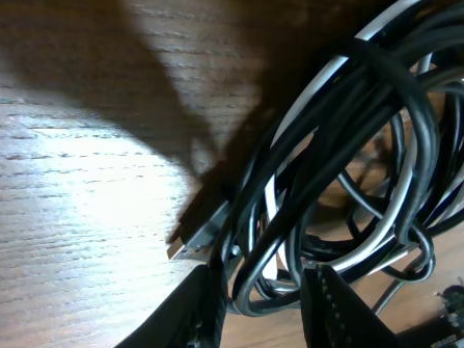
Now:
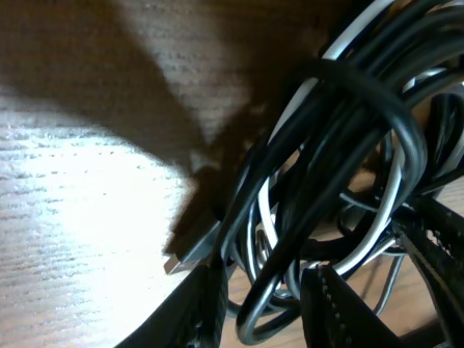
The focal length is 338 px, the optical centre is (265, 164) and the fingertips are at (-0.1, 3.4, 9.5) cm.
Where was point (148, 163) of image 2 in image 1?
[154, 158]
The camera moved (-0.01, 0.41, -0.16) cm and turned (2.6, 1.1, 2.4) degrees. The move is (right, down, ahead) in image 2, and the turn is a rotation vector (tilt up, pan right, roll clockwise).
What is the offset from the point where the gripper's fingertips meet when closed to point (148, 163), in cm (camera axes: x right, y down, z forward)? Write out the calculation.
Same point in image 1: (154, 158)
Lens distortion: small
Without the rotation = (154, 158) rotated by (-2.6, -1.1, -2.4) degrees = (147, 178)
Disparity in y = 178 - 163 = 15 px
Pixels from centre = 178 - 164 = 14 px
Depth = (focal length × move down - pixels from centre × move ahead) / disparity = (338 × 0.41 - 14 × (-0.16)) / 15 = (138.58 - (-2.24)) / 15 = 140.82 / 15 = 9.4 cm
Right of the camera = (x - centre x) × depth / focal length = (148 - 265) × 9.4 / 338 = -3.3 cm
Down from the camera = (y - centre y) × depth / focal length = (163 - 164) × 9.4 / 338 = 0.0 cm
From the fingertips = (right, down, depth) - fingertips = (-3.3, 0.0, 9.4) - (-0.1, 3.4, 9.5) = (-3.2, -3.4, -0.1) cm
If I closed now, would that point be between the fingertips? no
